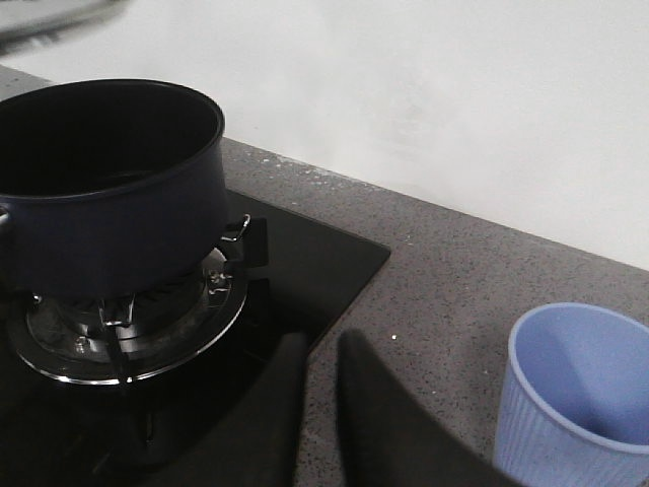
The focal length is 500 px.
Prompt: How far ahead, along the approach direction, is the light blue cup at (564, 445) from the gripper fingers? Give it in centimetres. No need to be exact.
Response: ~7 cm

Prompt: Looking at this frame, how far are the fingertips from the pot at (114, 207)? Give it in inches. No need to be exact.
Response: ~8 in

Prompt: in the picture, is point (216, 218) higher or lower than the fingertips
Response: higher

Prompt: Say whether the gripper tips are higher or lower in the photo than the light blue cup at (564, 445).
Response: higher

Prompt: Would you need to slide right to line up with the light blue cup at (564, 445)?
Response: yes

